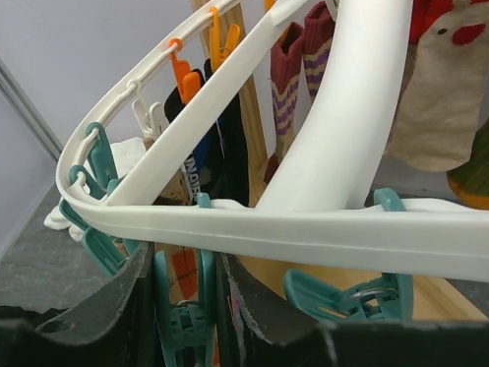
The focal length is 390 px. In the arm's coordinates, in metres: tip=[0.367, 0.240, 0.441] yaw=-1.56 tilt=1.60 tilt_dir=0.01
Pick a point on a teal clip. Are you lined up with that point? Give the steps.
Teal clip: at (384, 298)
Spot straight below the gripper: (186, 252)
Error right in the image ≈ 0.068 m
Error up in the image ≈ -0.021 m
Image right, in the arm's axes = (cos(yaw), sin(yaw)) = (cos(-1.56), sin(-1.56)) = (0.011, -1.000)
Image up, in the arm's axes = (-sin(yaw), cos(yaw)) = (1.000, 0.011)
Move = error right × image right + error up × image up = 0.068 × (0.011, -1.000) + (-0.021) × (1.000, 0.011) = (-0.020, -0.068) m
Target = tip + move = (0.367, 0.240) + (-0.020, -0.068) = (0.347, 0.172) m
Distance to move = √((-0.020)² + (-0.068)²) = 0.071 m
Lined up (within 0.02 m)? 0.071 ≥ 0.02, so no
